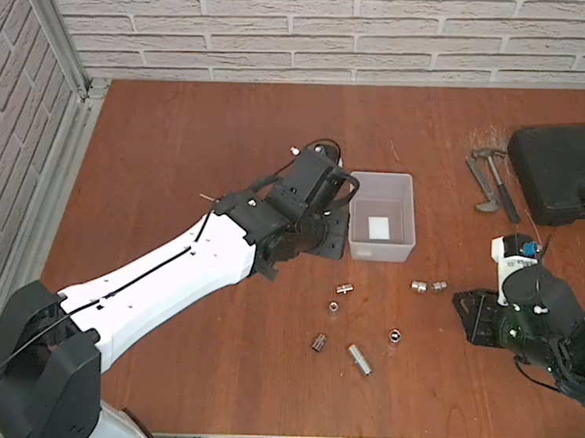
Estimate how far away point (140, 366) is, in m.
0.865
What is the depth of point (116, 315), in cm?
45.8
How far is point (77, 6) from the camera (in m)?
1.121
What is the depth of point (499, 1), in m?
1.105
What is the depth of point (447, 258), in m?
0.975
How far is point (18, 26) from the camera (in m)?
1.026
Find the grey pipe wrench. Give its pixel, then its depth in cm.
(477, 163), 110.0 cm
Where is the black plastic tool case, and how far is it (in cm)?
(570, 173), 101.5 cm
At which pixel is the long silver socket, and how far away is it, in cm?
(356, 354), 86.0 cm
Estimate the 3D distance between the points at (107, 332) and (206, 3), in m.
0.792
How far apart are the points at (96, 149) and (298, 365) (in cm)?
58.8
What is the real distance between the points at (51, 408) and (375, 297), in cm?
58.8
